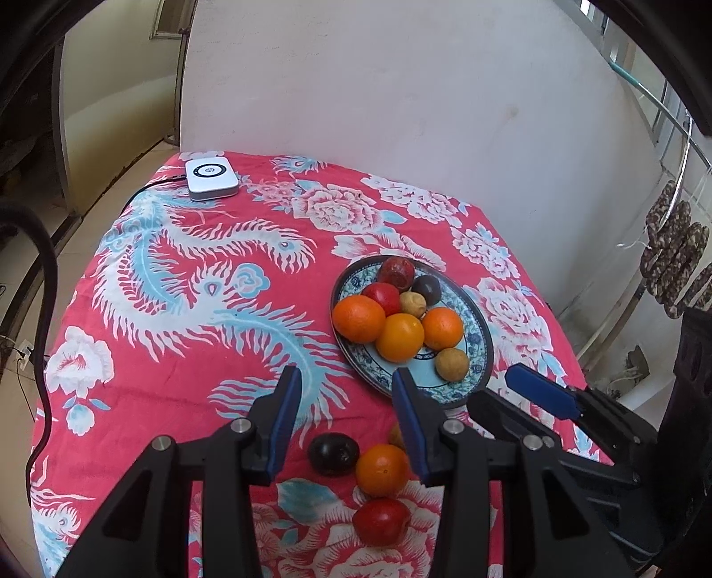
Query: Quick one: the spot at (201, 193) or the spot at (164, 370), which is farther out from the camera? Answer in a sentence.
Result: Of the two, the spot at (164, 370) and the spot at (201, 193), the farther is the spot at (201, 193).
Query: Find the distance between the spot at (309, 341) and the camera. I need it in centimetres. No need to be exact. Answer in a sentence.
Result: Relative to the camera, the spot at (309, 341) sits at a depth of 19 centimeters.
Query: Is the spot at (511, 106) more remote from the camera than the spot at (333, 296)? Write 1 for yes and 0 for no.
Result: 1
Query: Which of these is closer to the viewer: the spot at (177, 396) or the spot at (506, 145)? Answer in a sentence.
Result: Weighing the spot at (177, 396) against the spot at (506, 145) for camera distance, the nearer is the spot at (177, 396).
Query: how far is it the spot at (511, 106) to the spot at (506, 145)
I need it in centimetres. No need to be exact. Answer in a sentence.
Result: The 3D distance between the spot at (511, 106) and the spot at (506, 145) comes to 8 centimeters.
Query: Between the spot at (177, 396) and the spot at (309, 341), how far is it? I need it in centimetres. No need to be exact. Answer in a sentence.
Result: Taking depth into account, the spot at (309, 341) and the spot at (177, 396) are 10 centimeters apart.
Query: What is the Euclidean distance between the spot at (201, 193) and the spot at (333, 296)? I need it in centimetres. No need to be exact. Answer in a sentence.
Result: The spot at (333, 296) lies at a distance from the spot at (201, 193) of about 19 centimeters.
